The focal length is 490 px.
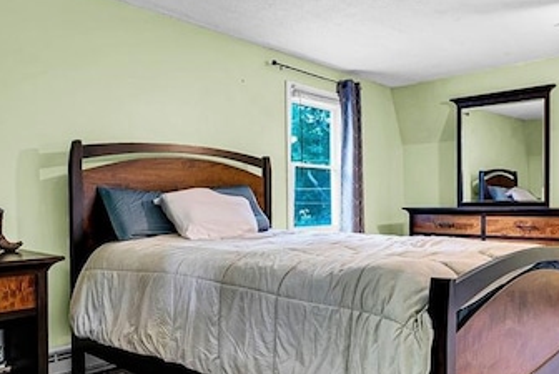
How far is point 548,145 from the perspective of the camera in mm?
4756

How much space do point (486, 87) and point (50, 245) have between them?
4364 mm

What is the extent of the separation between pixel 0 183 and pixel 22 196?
138 millimetres

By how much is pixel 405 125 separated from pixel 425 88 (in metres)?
0.46

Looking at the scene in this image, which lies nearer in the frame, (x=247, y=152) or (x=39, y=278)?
(x=39, y=278)

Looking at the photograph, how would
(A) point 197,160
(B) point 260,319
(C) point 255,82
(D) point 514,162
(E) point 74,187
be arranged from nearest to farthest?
(B) point 260,319
(E) point 74,187
(A) point 197,160
(C) point 255,82
(D) point 514,162

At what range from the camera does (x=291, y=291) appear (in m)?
1.70

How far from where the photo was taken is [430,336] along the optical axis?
134 centimetres

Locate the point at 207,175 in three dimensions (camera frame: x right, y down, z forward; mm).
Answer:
(-528, -84, 3565)

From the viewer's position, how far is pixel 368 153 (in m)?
5.45

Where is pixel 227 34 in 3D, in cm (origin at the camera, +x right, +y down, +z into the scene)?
(-42, -120, 387)

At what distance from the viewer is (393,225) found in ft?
18.9

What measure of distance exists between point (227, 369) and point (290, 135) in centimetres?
291

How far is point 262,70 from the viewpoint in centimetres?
422

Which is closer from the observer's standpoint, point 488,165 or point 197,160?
point 197,160

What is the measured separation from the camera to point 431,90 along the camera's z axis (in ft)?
18.1

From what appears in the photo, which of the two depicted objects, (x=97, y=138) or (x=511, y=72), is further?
(x=511, y=72)

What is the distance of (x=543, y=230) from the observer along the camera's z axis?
14.4ft

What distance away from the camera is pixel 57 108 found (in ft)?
9.42

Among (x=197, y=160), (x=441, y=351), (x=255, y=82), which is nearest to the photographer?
(x=441, y=351)

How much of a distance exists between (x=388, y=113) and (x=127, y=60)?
11.1ft

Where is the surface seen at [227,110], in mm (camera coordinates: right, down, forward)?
(-421, -607, 3916)

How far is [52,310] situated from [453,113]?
4.35 meters
